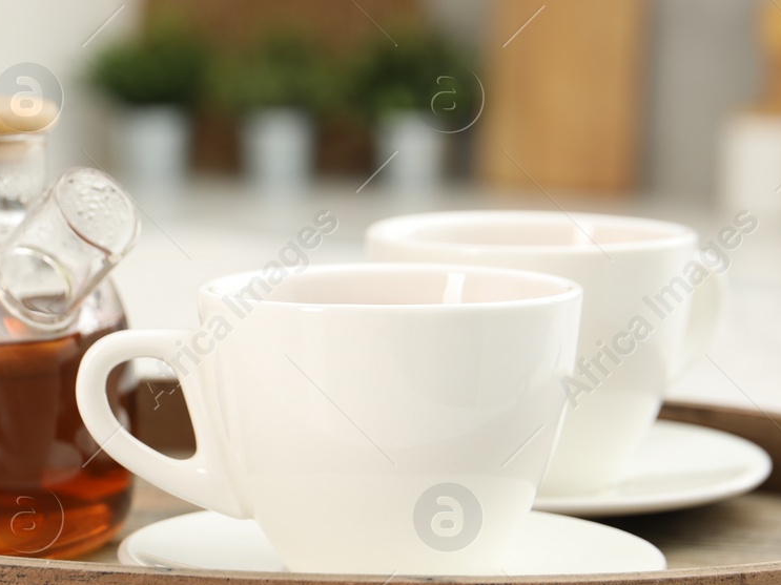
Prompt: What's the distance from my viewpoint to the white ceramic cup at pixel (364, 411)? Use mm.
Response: ~678 mm

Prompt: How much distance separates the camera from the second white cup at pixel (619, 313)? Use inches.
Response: ~30.9 in

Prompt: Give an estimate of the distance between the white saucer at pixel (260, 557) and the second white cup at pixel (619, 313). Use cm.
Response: ~13.7 cm

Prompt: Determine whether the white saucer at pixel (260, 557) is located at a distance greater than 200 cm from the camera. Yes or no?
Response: no

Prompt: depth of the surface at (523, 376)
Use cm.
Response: ~68.7 cm

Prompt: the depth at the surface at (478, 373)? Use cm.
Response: ~67.9 cm

